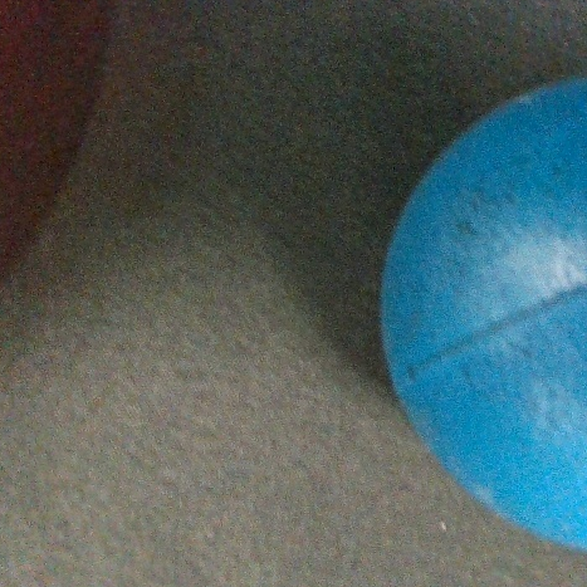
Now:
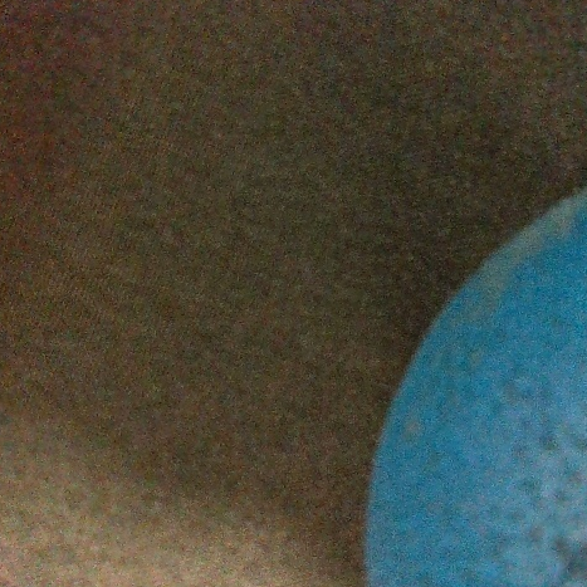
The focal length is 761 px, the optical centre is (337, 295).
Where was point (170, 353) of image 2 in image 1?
[261, 249]
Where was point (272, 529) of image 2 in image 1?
[326, 357]
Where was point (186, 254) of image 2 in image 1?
[271, 187]
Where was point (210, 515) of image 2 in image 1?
[287, 349]
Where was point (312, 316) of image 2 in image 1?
[349, 225]
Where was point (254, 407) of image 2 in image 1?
[314, 282]
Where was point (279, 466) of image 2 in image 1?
[330, 319]
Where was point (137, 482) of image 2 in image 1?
[242, 329]
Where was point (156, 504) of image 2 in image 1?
[254, 343]
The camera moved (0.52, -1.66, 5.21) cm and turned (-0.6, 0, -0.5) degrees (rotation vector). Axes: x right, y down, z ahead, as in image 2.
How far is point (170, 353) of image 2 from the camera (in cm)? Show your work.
Same point in image 1: (261, 249)
Lens distortion: small
Corrected for the turn = (261, 249) rotated by (0.6, 0, 0.5) degrees = (261, 240)
Parallax in y = 240 - 353 = -113 px
Pixels from centre = 240 - 295 = -55 px
Depth = (focal length * move down - pixels from centre * move ahead) / parallax = (761 * (-1.66) - (-55) * 5.21) / (-113) = (-1263.26 - (-286.55)) / (-113) = -976.71 / (-113) = 8.6 cm
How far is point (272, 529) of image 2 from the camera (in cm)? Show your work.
Same point in image 1: (326, 357)
Lens distortion: small
Corrected for the turn = (326, 357) rotated by (0.6, 0, 0.5) degrees = (326, 349)
Parallax in y = 349 - 529 = -180 px
Pixels from centre = 349 - 295 = 54 px
Depth = (focal length * move down - pixels from centre * move ahead) / parallax = (761 * (-1.66) - 54 * 5.21) / (-180) = (-1263.26 - 281.34) / (-180) = -1544.6 / (-180) = 8.6 cm
